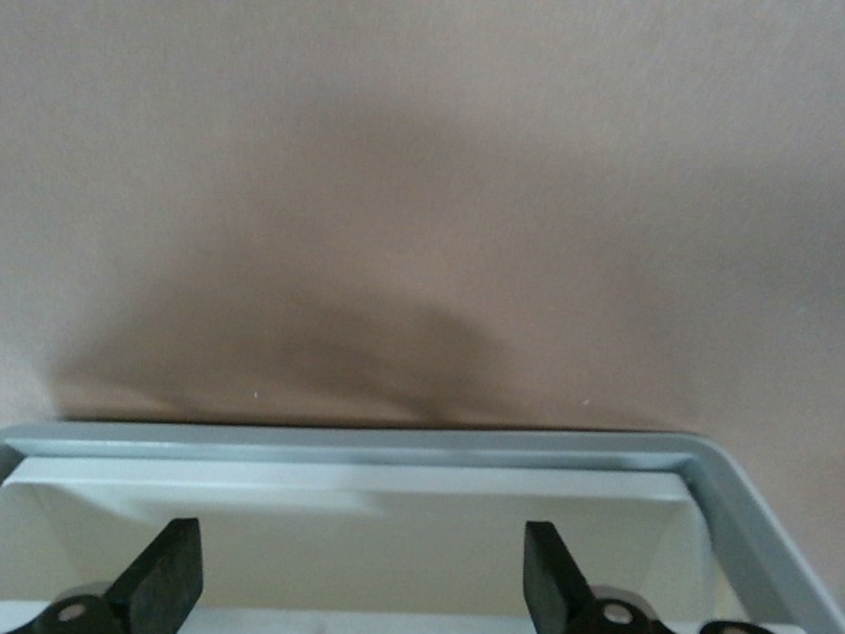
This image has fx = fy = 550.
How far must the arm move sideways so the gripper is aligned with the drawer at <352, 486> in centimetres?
0.5 cm to the left
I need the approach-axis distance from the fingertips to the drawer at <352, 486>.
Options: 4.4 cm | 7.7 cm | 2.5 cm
2.5 cm
